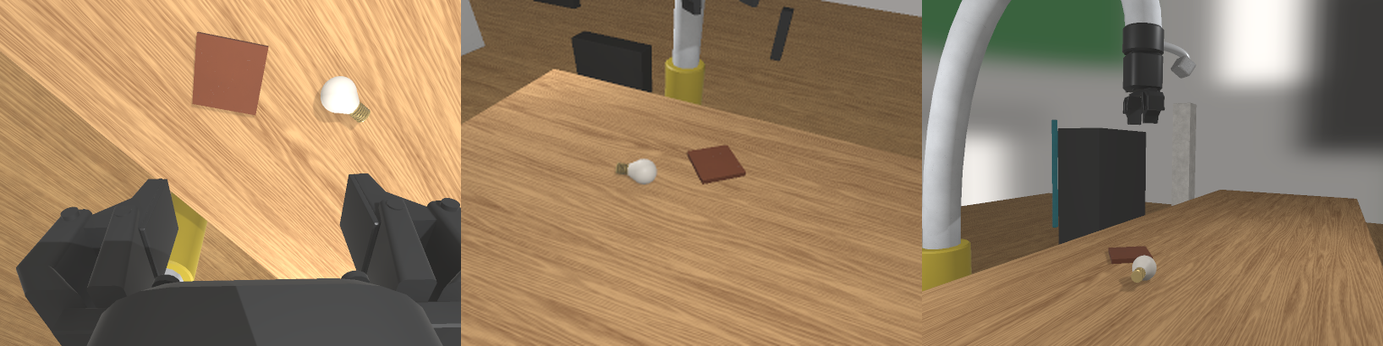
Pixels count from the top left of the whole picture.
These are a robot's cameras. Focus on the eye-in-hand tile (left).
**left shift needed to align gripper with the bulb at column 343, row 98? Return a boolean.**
False

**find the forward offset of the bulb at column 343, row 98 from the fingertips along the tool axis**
7.6 in.

